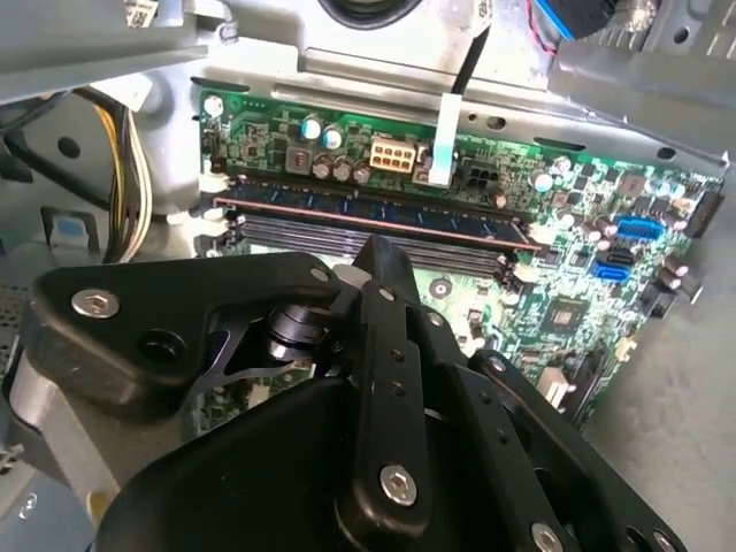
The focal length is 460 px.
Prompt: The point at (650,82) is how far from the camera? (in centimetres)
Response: Depth: 13.1 centimetres.

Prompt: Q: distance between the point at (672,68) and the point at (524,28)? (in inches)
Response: Roughly 3.5 inches in a straight line.

